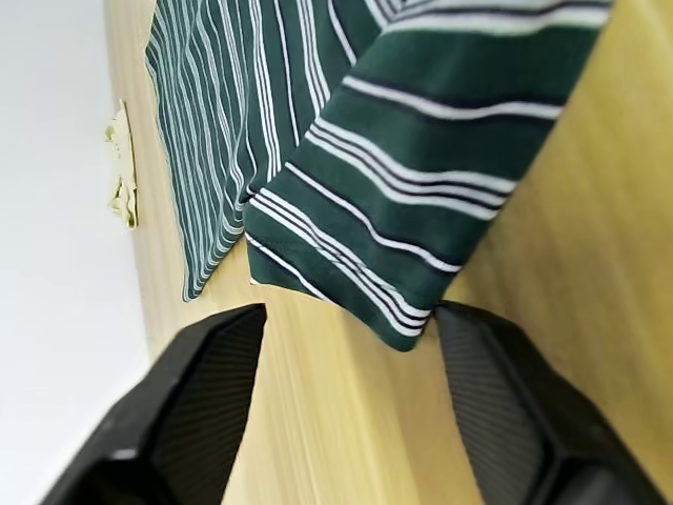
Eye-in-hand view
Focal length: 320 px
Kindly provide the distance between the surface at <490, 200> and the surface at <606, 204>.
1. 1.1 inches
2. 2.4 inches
1

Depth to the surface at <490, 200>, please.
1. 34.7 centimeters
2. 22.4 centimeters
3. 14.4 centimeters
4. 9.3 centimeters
4

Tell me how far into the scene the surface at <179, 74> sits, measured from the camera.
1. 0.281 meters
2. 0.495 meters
1

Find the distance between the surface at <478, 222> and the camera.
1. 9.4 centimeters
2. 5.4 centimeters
1

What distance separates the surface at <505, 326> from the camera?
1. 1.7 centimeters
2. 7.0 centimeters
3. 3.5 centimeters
2

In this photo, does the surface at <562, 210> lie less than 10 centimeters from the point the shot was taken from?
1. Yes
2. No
1

